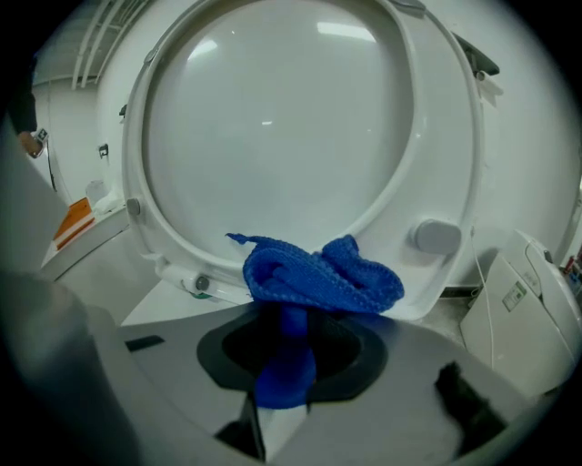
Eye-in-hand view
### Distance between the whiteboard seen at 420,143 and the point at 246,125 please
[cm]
I can't find the whiteboard in this picture.

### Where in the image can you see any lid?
274,137

